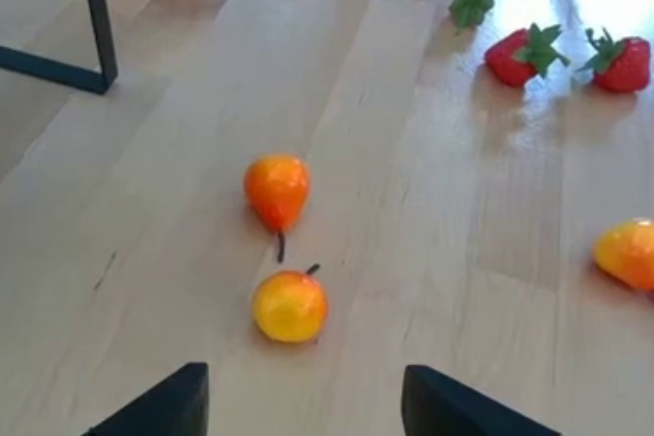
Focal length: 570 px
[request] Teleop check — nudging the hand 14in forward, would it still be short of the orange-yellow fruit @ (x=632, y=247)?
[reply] nope
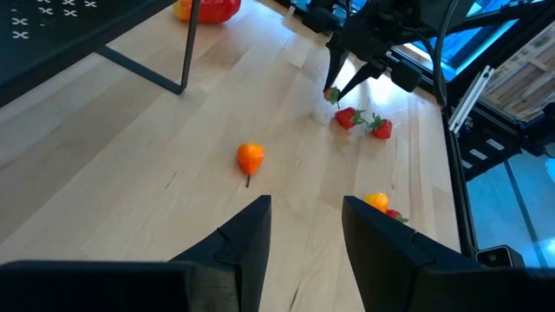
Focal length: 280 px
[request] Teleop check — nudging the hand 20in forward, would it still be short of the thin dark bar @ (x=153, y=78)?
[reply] nope
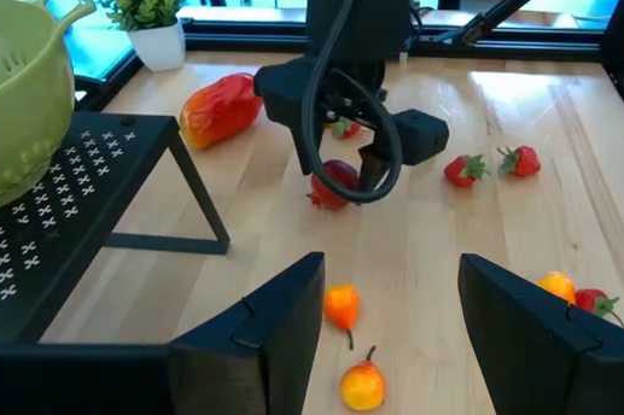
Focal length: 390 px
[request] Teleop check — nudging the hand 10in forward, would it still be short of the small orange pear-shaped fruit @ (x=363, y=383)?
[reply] nope
